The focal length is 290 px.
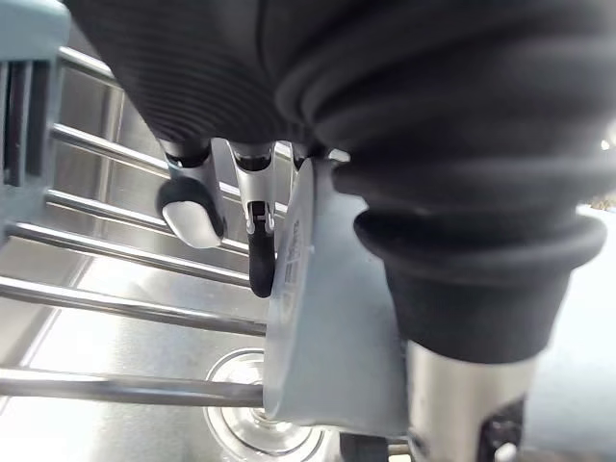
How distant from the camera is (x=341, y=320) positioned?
3.00 inches

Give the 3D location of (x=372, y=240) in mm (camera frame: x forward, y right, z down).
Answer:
(60, 12, 1)

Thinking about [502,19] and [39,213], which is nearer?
[502,19]

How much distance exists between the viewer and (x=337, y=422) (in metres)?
0.076

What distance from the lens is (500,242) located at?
0.166ft

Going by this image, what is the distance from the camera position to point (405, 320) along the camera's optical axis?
6.6 cm

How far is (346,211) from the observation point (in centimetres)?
7.9

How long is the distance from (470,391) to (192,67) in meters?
0.089

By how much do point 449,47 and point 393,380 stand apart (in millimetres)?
72

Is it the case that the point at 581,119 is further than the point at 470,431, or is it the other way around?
the point at 470,431

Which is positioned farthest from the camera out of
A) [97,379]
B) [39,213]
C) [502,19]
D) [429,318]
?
[39,213]

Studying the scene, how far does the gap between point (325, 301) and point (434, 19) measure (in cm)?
6.1

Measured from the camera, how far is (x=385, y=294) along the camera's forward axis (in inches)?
2.98

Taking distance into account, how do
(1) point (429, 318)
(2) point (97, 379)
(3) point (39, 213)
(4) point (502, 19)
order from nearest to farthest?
1. (4) point (502, 19)
2. (1) point (429, 318)
3. (2) point (97, 379)
4. (3) point (39, 213)

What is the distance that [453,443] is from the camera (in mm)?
67

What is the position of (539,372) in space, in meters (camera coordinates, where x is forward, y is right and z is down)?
(0.077, 0.059, 0.036)

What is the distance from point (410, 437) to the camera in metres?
0.075

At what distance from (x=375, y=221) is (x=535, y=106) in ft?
0.101

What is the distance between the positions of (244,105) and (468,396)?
82 mm

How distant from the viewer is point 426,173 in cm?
4.8

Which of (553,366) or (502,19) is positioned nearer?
(502,19)

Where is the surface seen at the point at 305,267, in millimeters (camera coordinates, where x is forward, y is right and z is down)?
(79, -3, 8)
